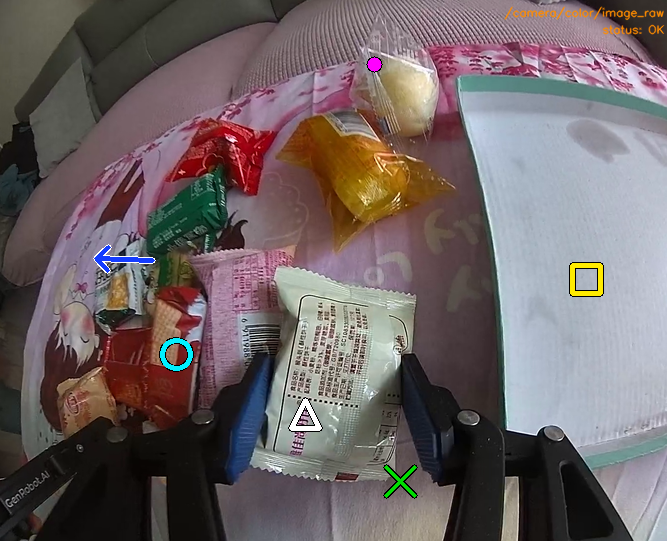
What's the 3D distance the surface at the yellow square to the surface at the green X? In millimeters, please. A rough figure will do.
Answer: About 137 millimetres
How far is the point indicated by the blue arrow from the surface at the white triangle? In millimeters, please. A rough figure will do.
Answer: About 302 millimetres
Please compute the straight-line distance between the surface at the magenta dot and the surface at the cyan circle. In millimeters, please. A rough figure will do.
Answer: About 191 millimetres
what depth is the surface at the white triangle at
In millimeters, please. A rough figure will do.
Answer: About 101 millimetres
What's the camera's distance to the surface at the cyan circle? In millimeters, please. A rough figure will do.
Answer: About 127 millimetres
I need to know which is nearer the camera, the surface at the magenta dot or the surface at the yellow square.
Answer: The surface at the yellow square
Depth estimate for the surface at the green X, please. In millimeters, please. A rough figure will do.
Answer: About 110 millimetres
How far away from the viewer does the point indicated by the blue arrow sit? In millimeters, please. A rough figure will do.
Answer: About 257 millimetres
